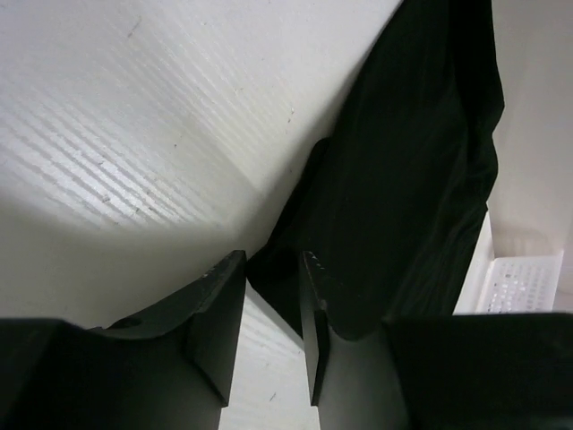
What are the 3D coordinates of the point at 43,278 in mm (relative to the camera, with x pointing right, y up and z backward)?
(-67, -16, -98)

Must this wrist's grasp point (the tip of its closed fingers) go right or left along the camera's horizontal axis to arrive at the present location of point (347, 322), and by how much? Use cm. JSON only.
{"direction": "right", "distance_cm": 1.9}

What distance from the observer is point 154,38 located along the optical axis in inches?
4.34

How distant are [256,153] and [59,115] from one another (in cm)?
7.7

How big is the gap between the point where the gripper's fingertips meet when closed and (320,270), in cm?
3.8

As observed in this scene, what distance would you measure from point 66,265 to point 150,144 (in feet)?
0.15

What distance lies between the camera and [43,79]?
90 mm

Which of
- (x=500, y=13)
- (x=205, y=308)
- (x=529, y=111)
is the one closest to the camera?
(x=205, y=308)

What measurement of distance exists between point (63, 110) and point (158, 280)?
2.48 inches

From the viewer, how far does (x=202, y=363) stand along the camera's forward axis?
0.273ft

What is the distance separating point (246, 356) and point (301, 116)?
0.394 feet

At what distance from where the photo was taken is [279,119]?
6.29 inches

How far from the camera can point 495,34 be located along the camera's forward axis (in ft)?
1.16

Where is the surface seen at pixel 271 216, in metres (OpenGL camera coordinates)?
(-0.004, 0.002, -0.167)

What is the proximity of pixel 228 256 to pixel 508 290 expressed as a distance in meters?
0.79

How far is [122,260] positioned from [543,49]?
0.43 metres

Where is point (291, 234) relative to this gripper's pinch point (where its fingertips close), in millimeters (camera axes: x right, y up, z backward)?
(10, 10, -21)

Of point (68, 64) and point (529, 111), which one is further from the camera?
point (529, 111)

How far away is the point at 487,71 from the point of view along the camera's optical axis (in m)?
0.31

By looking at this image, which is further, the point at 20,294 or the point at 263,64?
the point at 263,64

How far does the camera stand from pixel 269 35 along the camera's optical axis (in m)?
0.15

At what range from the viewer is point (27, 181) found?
91 mm

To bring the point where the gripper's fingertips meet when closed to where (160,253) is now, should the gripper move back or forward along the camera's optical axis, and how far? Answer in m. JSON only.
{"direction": "back", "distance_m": 0.024}

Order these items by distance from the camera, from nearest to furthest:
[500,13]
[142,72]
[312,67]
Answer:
[142,72] → [312,67] → [500,13]

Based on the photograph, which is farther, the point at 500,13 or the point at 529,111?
the point at 529,111

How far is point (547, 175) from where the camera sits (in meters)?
0.49

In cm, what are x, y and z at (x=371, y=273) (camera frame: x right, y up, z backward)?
(6.3, -3.7, -24.0)
